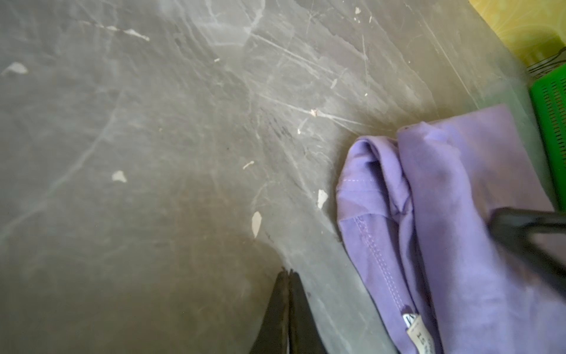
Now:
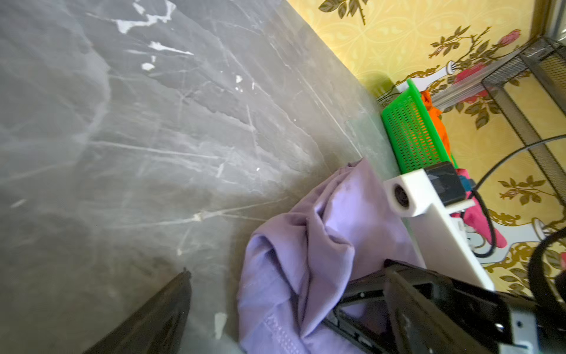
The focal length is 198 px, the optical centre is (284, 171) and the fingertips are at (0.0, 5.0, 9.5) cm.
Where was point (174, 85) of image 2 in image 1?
[306, 6]
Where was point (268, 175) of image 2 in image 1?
[375, 103]
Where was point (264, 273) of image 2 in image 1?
[363, 177]
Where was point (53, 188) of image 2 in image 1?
[232, 57]
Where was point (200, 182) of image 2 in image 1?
[317, 87]
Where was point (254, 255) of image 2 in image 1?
[356, 157]
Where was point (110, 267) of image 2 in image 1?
[258, 120]
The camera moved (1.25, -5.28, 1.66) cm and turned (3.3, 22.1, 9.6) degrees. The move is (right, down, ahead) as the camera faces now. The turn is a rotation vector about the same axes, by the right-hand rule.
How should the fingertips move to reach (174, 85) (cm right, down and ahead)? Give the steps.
In image 1: (306, 6)
Lens distortion: small
With the camera's turn undone = (306, 6) rotated by (-3.3, -22.1, -9.6) degrees = (201, 21)
Parallax in y = 21 - 85 = -64 px
Pixels from centre = 21 - 171 = -150 px
Depth = (focal length * move down - pixels from centre * move ahead) / parallax = (198 * (-5.28) - (-150) * 1.66) / (-64) = (-1045.44 - (-249)) / (-64) = -796.44 / (-64) = 12.4 cm
Right of the camera ≈ -6.9 cm
Down from the camera ≈ -5.1 cm
From the fingertips = (right, down, depth) - fingertips = (-6.9, -5.1, 12.4) - (0.0, 5.0, 9.5) = (-6.9, -10.1, 2.9) cm
Between the fingers? no
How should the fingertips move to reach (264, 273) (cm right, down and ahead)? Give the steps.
In image 1: (363, 177)
Lens distortion: small
With the camera's turn undone = (363, 177) rotated by (-3.3, -22.1, -9.6) degrees = (284, 182)
Parallax in y = 182 - 273 = -91 px
Pixels from centre = 182 - 171 = 11 px
Depth = (focal length * move down - pixels from centre * move ahead) / parallax = (198 * (-5.28) - 11 * 1.66) / (-91) = (-1045.44 - 18.26) / (-91) = -1063.7 / (-91) = 11.7 cm
Right of the camera ≈ -1.2 cm
Down from the camera ≈ 5.7 cm
From the fingertips = (right, down, depth) - fingertips = (-1.2, 5.7, 11.7) - (0.0, 5.0, 9.5) = (-1.2, 0.7, 2.2) cm
Between the fingers? no
